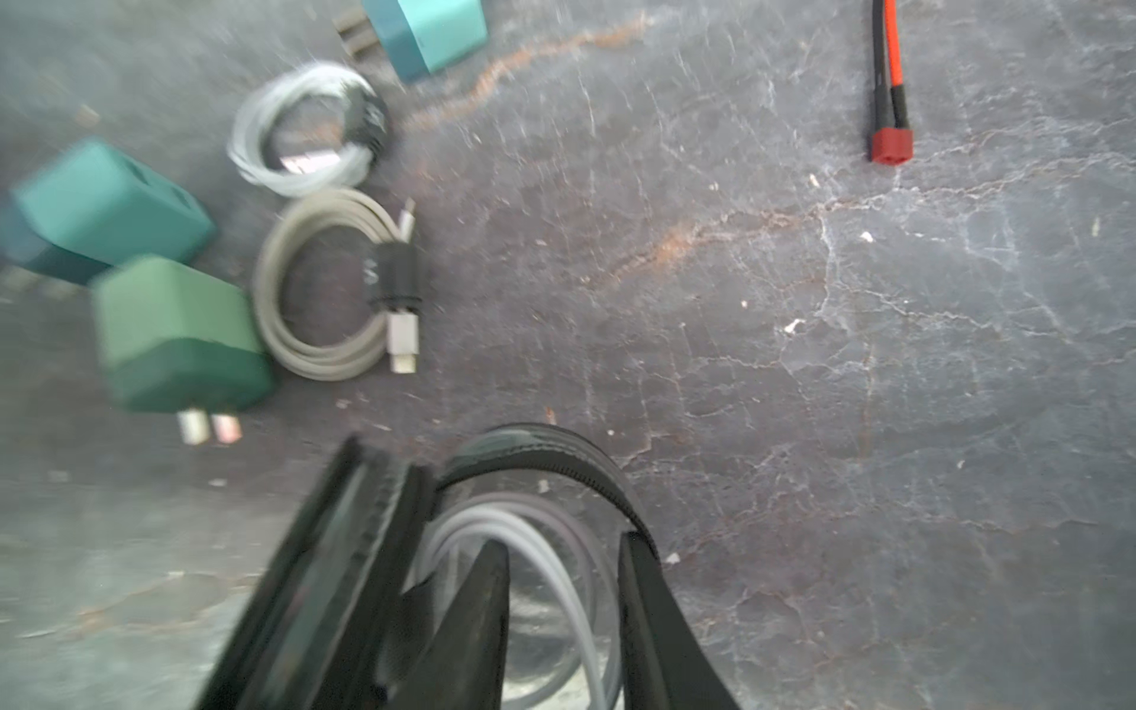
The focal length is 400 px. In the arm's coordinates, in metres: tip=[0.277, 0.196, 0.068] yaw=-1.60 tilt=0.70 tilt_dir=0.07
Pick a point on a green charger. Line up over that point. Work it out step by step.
Green charger: pixel (178, 332)
Where the gripper would land: (573, 524)
Gap right in the image ≈ -0.128 m
Gap up in the image ≈ 0.058 m
Image right, in the arm's axes = (cos(yaw), sin(yaw)) = (cos(-1.60), sin(-1.60)) = (-0.029, -1.000)
Image up, in the arm's axes = (-sin(yaw), cos(yaw)) = (1.000, -0.029)
Move = gap right · image right + gap up · image up = -0.128 · (-0.029, -1.000) + 0.058 · (1.000, -0.029) = (0.062, 0.126) m
New position = tip + move = (0.277, 0.196) + (0.062, 0.126) = (0.339, 0.322) m
Length of the move = √(0.062² + 0.126²) = 0.140 m
Lined up already (within 0.02 m)? 0.140 ≥ 0.02, so no
